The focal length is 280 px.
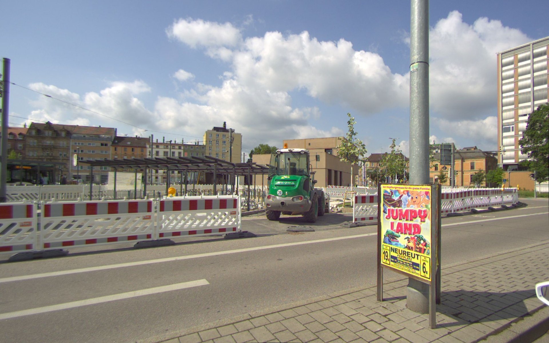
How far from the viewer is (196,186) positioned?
26414 mm

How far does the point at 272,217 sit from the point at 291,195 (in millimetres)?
1627

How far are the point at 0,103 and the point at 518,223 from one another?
73.4 ft

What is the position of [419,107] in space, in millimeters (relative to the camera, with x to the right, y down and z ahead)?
(1469, -657, 2886)

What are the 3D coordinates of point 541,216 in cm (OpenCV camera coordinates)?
(1082, 170, 1148)

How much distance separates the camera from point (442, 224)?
9512mm

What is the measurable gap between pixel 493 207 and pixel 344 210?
9.19m

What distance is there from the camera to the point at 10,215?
5.43m

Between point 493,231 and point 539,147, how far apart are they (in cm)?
5899

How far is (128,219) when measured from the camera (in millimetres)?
11771

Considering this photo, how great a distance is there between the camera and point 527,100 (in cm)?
7435

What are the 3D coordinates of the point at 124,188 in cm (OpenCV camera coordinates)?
(-1047, 97, 1937)

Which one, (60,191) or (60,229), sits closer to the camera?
(60,229)

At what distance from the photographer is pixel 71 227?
833cm

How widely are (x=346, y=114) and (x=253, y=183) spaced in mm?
14112

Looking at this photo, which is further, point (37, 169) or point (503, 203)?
point (37, 169)

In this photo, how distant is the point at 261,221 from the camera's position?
10155mm

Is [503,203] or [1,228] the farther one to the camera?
[503,203]

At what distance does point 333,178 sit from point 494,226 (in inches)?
1054

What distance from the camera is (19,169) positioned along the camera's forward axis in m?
23.5

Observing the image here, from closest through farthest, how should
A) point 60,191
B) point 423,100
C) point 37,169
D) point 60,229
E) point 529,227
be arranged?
point 423,100 → point 60,229 → point 529,227 → point 60,191 → point 37,169

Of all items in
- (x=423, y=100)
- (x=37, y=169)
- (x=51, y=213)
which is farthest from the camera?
(x=37, y=169)

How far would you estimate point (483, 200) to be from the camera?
15.5 metres
